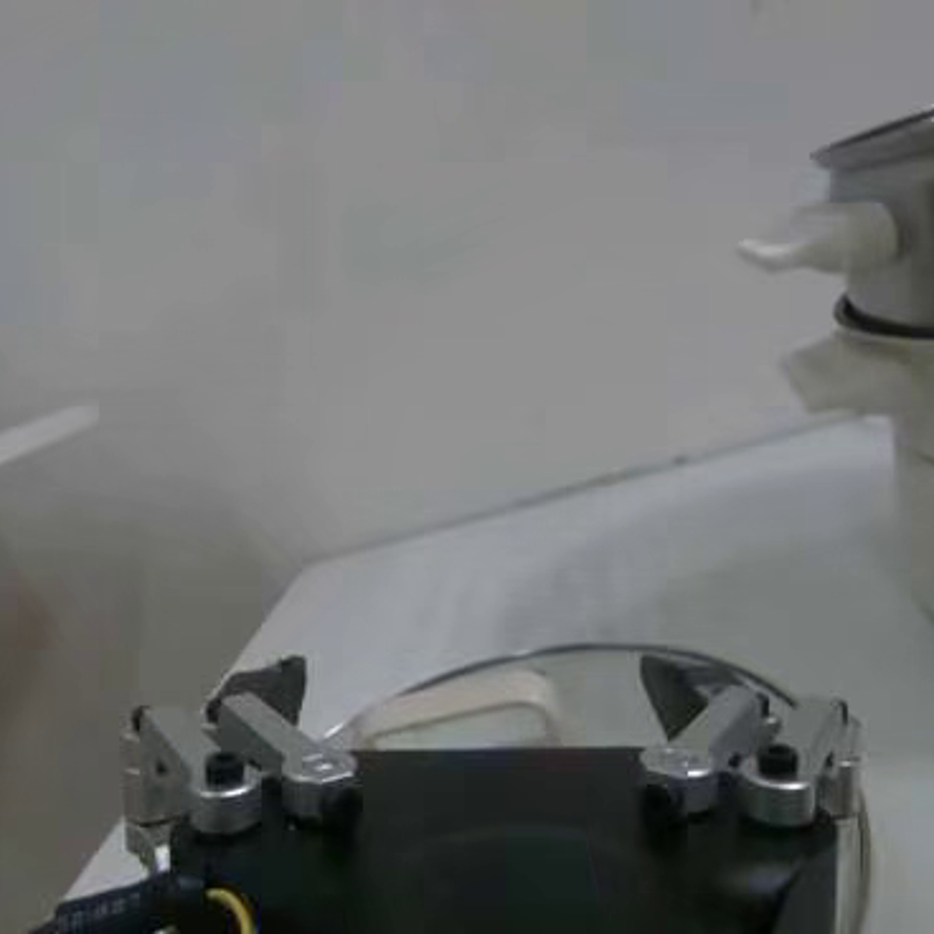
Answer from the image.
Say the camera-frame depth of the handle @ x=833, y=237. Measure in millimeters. 315 mm
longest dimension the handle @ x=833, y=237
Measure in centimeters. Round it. 6 cm
